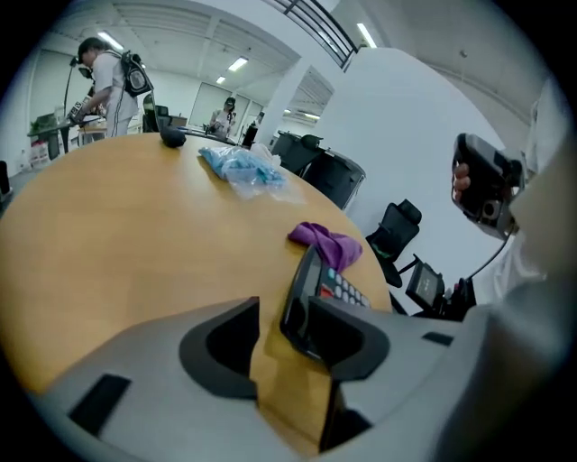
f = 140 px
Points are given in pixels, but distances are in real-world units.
- Next, the distance between the point at (402, 161) and the point at (178, 206). Round it.
- 2.2 m
- Is the point at (237, 229) less than 0.09 m out from the lens?
- No
- Of the point at (307, 179) and the point at (330, 170), which has the smaller depth?
- The point at (330, 170)
- Which sits closer to the camera, the point at (402, 161) or the point at (211, 151), in this frame?
- The point at (211, 151)
- Say which is nearer to the lens: the point at (277, 119) or the point at (178, 206).
- The point at (178, 206)
- The point at (307, 179) to the point at (277, 119), how far? Round it.
- 1.3 m
